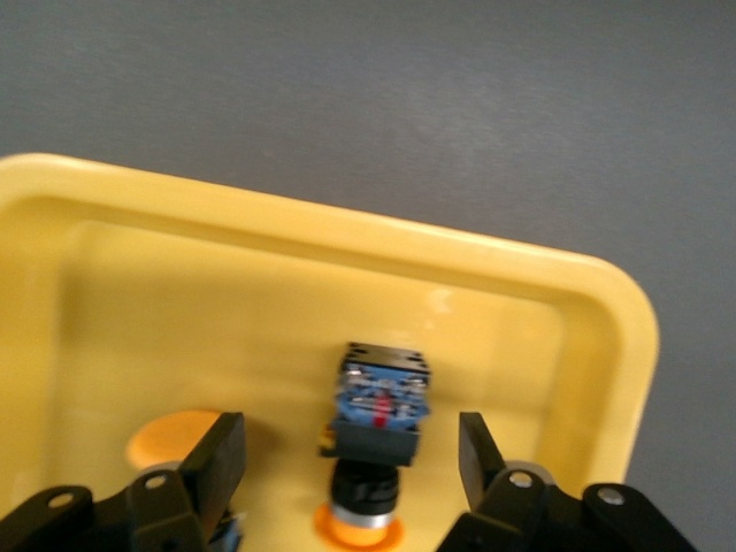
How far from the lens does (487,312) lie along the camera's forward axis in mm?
195

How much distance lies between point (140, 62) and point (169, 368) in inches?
4.96

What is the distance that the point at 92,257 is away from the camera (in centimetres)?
18.2

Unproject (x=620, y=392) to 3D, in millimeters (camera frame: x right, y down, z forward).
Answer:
(97, 45, 172)

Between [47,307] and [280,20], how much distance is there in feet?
0.492

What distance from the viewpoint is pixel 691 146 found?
0.623ft

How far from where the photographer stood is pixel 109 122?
179 mm

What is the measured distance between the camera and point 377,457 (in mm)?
167

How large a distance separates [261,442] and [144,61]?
167 millimetres

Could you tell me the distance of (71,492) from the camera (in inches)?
4.05

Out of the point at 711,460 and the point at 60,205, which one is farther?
the point at 711,460

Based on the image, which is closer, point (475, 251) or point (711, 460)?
point (475, 251)

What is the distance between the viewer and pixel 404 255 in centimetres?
16.5

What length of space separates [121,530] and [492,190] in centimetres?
16.9

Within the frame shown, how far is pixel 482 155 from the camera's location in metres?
0.186

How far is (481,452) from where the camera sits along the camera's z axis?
4.89 inches

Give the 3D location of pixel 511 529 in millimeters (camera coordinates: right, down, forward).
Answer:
(27, 48, 85)

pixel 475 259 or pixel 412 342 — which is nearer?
pixel 475 259

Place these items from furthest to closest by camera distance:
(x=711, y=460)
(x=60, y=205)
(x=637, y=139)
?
(x=711, y=460), (x=637, y=139), (x=60, y=205)

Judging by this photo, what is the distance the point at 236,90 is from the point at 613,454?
0.691 ft

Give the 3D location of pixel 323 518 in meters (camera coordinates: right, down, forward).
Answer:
(-0.020, 0.099, 0.183)

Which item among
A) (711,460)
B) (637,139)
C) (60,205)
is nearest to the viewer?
(60,205)

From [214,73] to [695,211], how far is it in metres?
0.213
